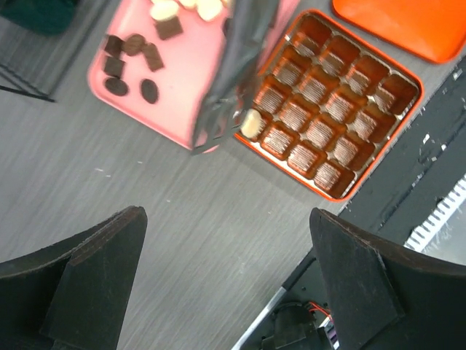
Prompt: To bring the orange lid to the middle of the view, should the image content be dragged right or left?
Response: Left.

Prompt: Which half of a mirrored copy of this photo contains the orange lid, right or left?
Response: Left.

